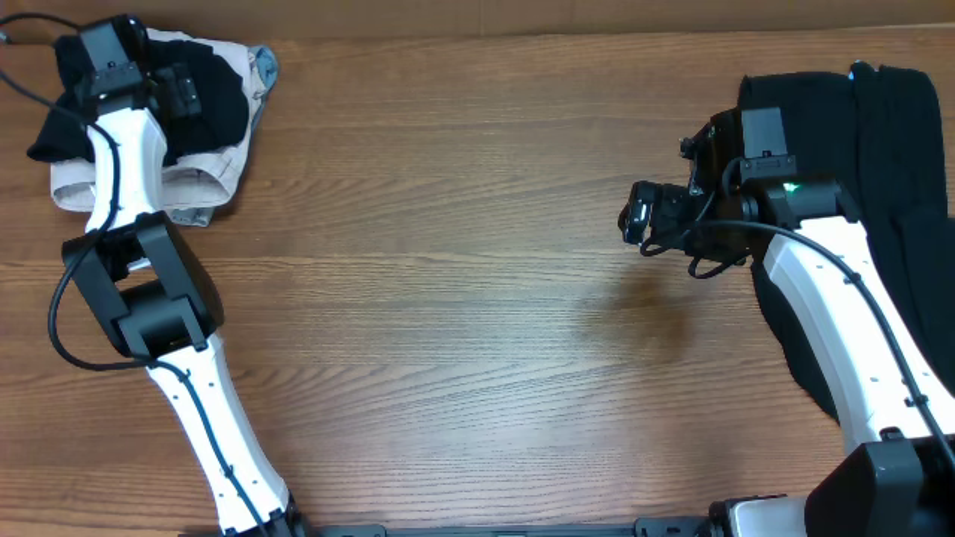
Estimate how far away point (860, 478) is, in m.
0.417
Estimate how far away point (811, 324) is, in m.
0.504
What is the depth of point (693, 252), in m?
0.715
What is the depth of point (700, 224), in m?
0.672
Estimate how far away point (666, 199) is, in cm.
70.8
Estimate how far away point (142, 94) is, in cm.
72.6
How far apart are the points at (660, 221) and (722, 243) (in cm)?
7.4
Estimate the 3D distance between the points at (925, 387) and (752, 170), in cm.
23.2
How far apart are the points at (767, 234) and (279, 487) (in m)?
0.526
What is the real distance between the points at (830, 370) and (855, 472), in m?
0.084
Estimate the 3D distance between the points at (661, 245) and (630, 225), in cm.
4.1
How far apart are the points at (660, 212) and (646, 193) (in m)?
0.031
